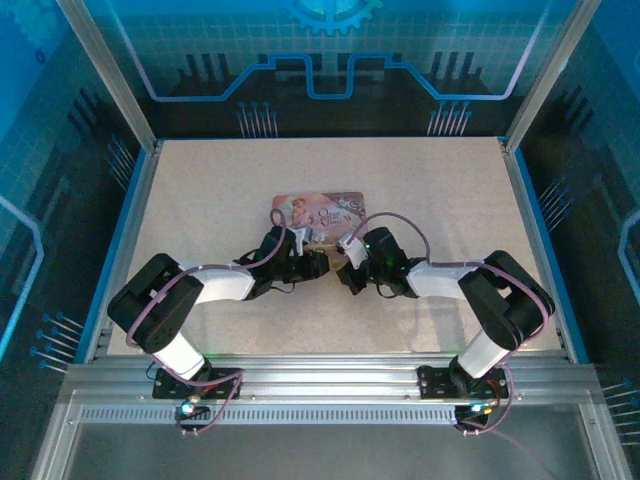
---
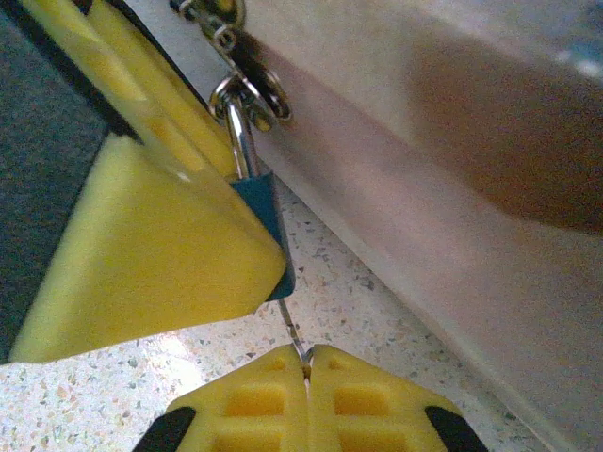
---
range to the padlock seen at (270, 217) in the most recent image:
7.0cm
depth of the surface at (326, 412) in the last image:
6.2cm
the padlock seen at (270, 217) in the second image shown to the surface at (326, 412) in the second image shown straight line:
3.6cm
